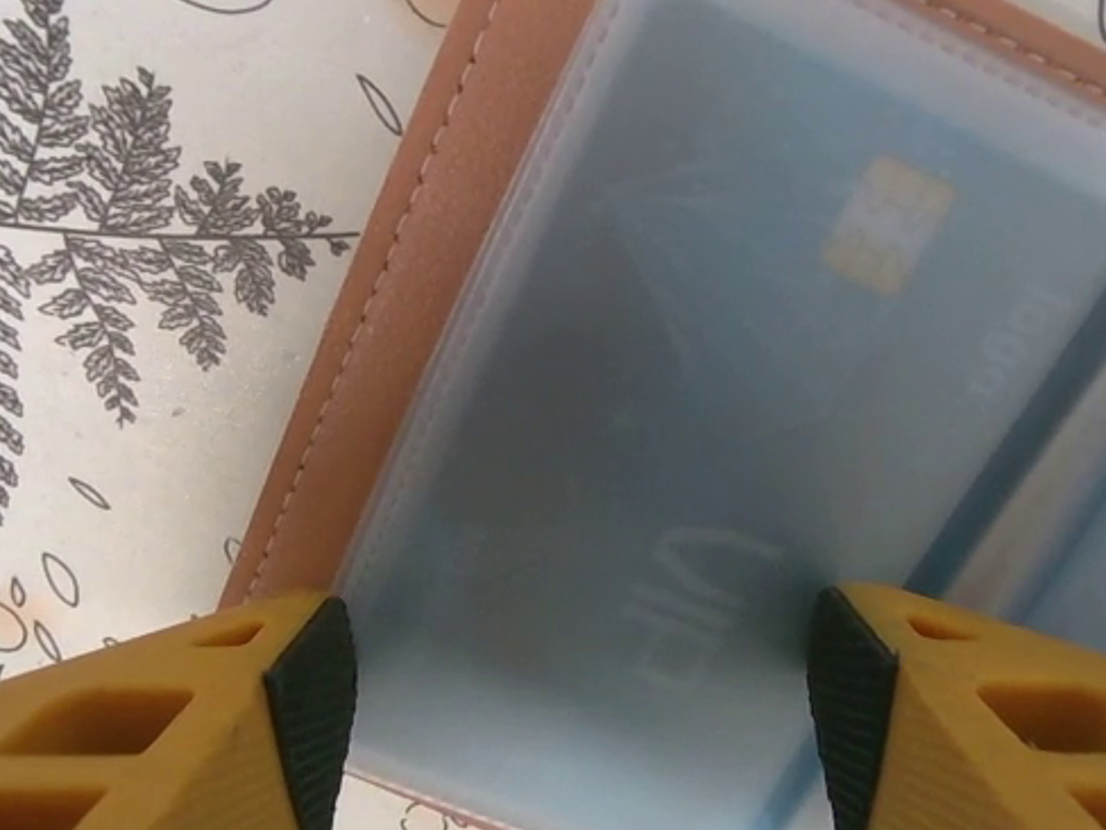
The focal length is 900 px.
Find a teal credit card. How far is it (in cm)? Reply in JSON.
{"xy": [798, 320], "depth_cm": 8.3}
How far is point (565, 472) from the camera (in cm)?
8.8
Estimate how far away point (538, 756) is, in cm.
9.6
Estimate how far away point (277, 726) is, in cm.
7.4
